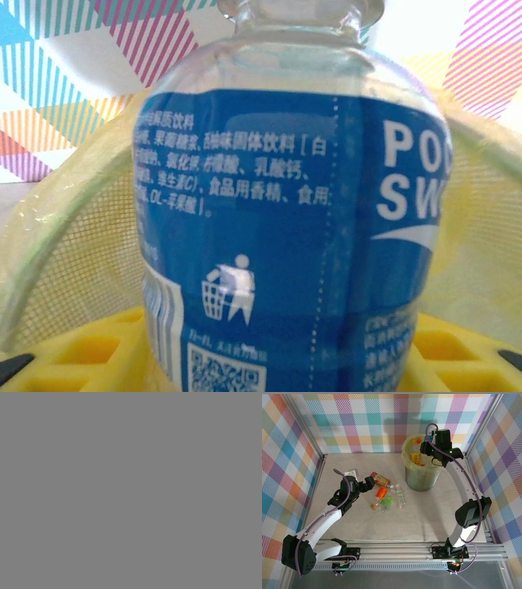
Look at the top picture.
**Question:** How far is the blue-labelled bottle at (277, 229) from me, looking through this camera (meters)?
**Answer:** 0.058 meters

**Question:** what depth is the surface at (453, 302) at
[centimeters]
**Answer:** 20.4 centimeters

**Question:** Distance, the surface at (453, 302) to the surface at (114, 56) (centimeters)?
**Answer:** 39.5 centimeters

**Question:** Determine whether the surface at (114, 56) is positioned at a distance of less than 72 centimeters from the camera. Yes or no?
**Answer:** yes

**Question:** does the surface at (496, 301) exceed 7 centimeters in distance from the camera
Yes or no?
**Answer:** yes

